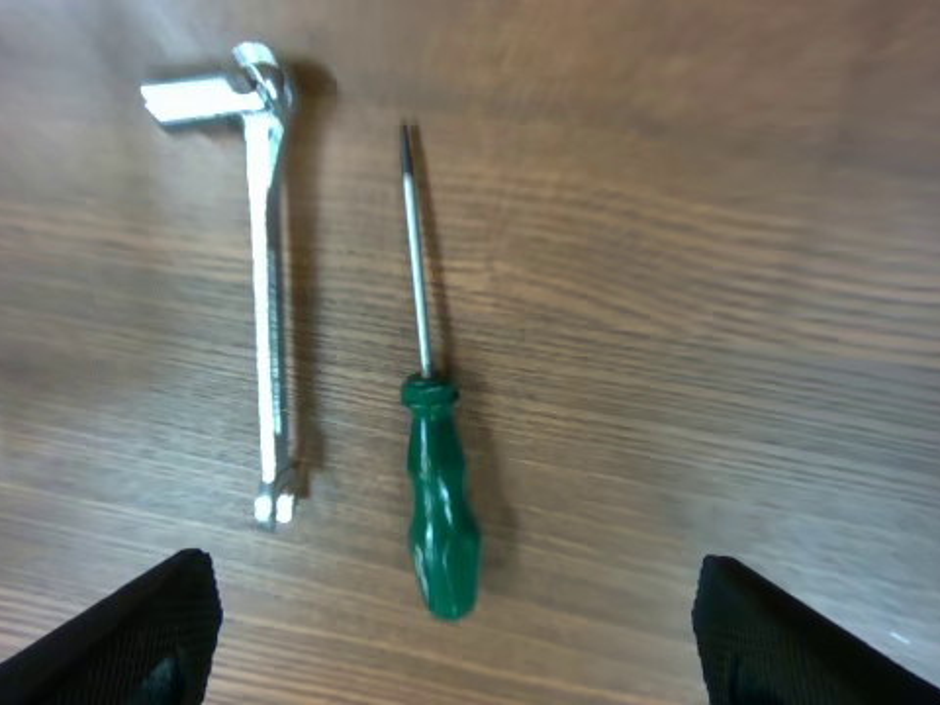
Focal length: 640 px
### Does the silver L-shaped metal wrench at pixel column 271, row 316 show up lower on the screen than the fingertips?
No.

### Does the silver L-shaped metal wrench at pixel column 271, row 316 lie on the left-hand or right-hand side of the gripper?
Left.

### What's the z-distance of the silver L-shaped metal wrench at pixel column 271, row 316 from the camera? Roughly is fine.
17 cm.

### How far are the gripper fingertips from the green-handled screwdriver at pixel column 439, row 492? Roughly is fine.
8 cm.

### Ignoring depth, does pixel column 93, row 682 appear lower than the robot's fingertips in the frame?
Yes.

